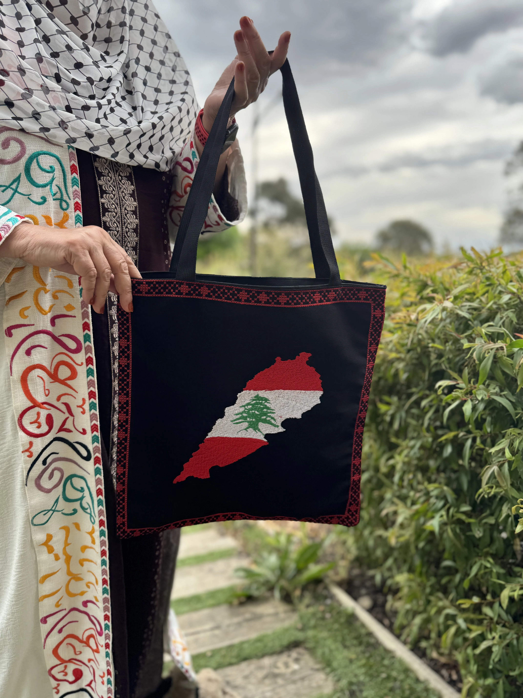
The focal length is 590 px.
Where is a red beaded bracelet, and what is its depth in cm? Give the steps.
Pixel: (201, 130)
Opposite edges: (196, 135), (233, 117)
Apparent size = sqrt((233 - 196)^2 + (135 - 117)^2) = 41 px
Physical size: about 6.4 cm
Depth = focal length * physical size / apparent size = 590 * 6.4 / 41 = 92.1 cm
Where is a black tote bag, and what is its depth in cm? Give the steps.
Pixel: (245, 375)
Opposite edges: (217, 518), (287, 65)
Apparent size = sqrt((287 - 217)^2 + (518 - 65)^2) = 458 px
Physical size: about 64.7 cm
Depth = focal length * physical size / apparent size = 590 * 64.7 / 458 = 83.3 cm
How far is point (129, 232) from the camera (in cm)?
88.0
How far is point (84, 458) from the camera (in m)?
0.836
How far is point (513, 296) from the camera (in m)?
0.955
